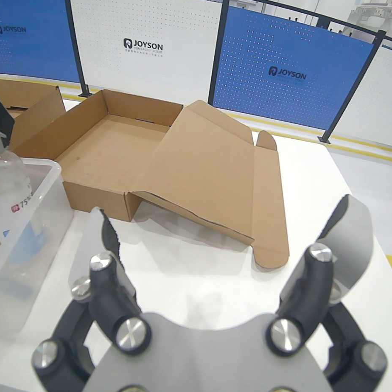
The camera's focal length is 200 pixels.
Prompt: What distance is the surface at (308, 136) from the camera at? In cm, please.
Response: 233.1 cm from the camera.

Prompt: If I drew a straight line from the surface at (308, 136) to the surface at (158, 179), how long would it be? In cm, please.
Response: My estimate is 256.1 cm.

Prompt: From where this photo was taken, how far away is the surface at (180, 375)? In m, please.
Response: About 0.051 m from the camera.

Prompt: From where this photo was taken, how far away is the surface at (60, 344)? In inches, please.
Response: The surface at (60, 344) sits about 2.6 in away.

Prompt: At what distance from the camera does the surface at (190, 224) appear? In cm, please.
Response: It's roughly 34.3 cm from the lens.

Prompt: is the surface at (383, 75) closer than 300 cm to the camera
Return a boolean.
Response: True

